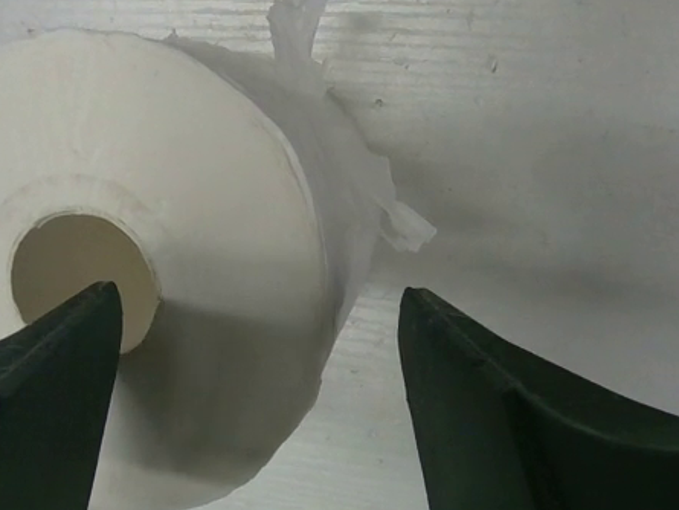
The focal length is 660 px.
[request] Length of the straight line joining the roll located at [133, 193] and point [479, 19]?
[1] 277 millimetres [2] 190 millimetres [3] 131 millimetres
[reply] 3
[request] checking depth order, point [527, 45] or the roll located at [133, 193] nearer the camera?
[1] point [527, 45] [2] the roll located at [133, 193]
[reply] 2
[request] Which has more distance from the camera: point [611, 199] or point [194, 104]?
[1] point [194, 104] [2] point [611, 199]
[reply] 2
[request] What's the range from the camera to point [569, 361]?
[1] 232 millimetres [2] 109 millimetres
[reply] 1
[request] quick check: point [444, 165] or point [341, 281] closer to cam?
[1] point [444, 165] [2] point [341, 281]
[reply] 2
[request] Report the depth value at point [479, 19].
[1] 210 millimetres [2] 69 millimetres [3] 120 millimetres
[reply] 1
